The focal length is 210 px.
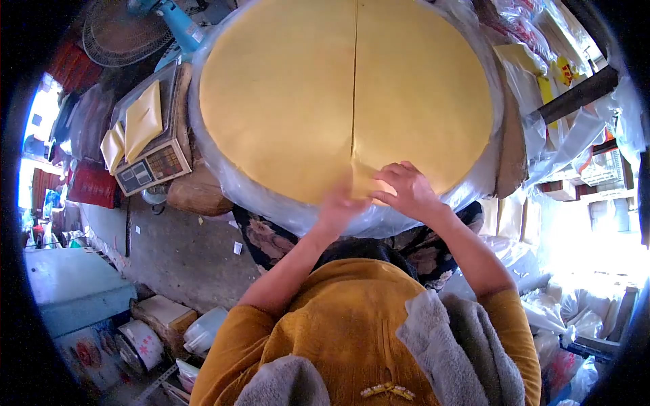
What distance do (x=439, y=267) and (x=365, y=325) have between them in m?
0.323

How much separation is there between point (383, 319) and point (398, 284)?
91 millimetres

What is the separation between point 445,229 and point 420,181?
89 mm

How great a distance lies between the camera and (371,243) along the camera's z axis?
1.614 ft

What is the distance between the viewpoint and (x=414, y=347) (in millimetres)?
179

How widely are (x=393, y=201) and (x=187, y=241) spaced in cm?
98.7

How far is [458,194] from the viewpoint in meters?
0.430

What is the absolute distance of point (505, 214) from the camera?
61.2cm

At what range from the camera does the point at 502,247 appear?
65.1 centimetres

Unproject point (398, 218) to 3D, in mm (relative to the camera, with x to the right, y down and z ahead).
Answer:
(141, 45, 472)

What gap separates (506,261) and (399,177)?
0.815 meters

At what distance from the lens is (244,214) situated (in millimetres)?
470

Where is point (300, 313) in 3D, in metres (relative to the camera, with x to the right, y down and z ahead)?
(-0.050, 0.155, 0.250)

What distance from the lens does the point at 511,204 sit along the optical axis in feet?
1.998

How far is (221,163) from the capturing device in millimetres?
405

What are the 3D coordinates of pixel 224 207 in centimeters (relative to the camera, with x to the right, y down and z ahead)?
(-26.9, 2.0, 44.7)

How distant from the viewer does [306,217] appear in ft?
1.372
